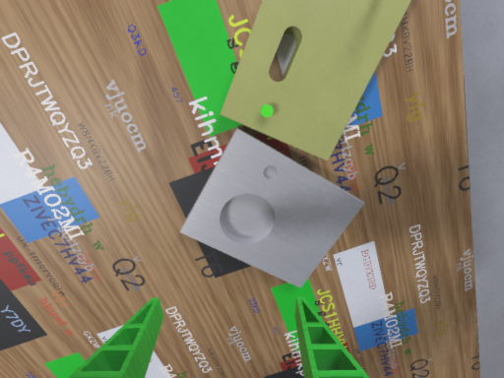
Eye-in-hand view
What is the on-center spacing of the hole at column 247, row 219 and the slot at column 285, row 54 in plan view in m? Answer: 0.131 meters
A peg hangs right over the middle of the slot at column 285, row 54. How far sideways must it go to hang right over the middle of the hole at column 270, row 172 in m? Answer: 0.086 meters
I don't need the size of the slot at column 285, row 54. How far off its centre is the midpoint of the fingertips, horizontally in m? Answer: 0.145 meters
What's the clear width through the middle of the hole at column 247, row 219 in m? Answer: 0.049 meters
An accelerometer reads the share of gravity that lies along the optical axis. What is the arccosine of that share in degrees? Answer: 19 degrees
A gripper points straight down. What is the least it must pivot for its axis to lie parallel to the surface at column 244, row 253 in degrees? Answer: 90 degrees
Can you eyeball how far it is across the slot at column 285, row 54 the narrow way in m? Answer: 0.013 meters
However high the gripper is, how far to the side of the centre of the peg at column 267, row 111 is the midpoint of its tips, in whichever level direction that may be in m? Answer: 0.106 meters
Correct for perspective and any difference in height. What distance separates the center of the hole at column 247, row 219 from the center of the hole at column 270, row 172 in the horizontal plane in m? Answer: 0.047 meters
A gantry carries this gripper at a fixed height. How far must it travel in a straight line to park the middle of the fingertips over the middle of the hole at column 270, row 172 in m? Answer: 0.063 meters
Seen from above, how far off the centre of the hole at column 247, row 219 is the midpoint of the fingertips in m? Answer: 0.018 meters
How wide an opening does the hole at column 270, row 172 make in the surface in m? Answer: 0.012 meters
